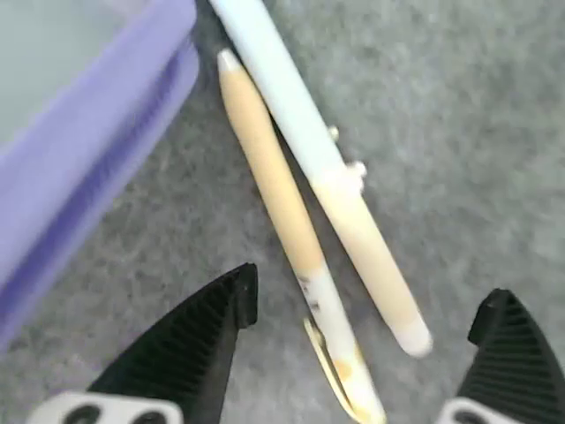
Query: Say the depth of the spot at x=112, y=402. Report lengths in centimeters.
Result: 7.1
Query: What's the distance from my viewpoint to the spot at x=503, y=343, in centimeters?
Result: 9.4
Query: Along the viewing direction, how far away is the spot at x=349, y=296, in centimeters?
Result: 14.0
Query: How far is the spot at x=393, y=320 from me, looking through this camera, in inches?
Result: 5.3
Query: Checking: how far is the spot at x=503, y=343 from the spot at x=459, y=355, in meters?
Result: 0.065
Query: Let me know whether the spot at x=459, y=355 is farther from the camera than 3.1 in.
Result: yes
